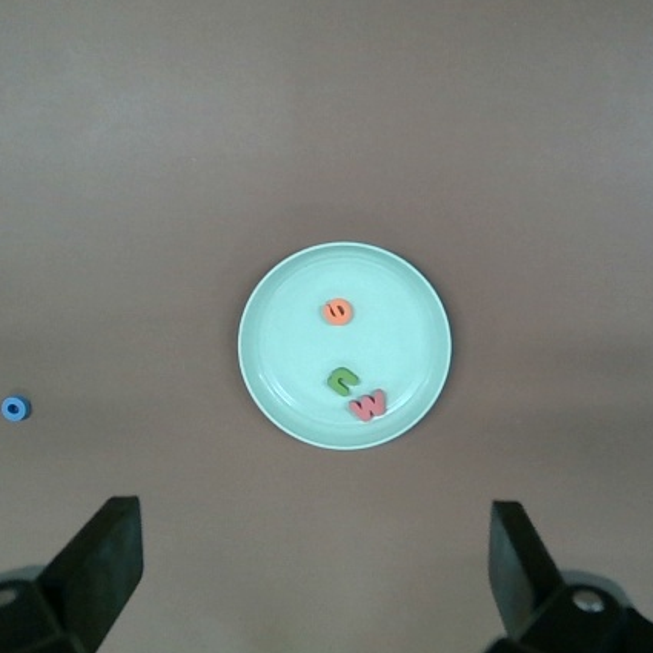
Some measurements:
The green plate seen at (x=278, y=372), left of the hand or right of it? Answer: Left.
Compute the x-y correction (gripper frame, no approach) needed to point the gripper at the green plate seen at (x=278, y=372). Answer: Left 64 millimetres, then down 61 millimetres.
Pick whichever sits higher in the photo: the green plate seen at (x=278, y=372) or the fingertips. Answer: The green plate seen at (x=278, y=372).
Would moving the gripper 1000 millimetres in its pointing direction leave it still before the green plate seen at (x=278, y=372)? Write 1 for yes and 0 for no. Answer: 0
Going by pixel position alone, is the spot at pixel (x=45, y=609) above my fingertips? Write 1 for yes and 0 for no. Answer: 0.
